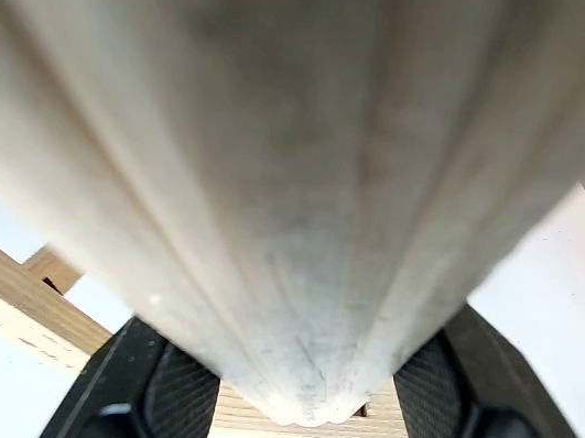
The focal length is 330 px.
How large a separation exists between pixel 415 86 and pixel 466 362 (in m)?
0.05

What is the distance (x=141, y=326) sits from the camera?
0.07 m

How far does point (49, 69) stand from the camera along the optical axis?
3.8 cm

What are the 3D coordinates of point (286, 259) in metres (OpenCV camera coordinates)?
(-0.001, 0.006, 0.051)

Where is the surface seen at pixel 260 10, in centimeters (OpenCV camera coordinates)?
(-0.3, -2.0, 3.3)

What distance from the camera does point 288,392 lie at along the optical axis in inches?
3.05

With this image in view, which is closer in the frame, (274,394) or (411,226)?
(411,226)

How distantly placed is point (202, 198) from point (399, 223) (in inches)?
1.09

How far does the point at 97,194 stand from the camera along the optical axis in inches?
1.80

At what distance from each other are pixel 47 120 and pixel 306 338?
0.170 feet

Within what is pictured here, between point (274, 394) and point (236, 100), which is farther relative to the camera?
point (274, 394)

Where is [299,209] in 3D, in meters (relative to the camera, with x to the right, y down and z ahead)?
(0.001, -0.001, 0.045)

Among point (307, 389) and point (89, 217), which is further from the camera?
point (307, 389)

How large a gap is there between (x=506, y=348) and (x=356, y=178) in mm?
44

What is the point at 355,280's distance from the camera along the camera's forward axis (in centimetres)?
5.4

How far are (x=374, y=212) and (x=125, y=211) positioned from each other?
0.04 meters

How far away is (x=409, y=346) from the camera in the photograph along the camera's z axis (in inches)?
2.59

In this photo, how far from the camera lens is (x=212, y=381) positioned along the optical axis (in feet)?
0.24

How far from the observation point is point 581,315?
11.02 inches

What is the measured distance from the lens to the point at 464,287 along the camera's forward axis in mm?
58

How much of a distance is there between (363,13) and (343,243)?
28 mm
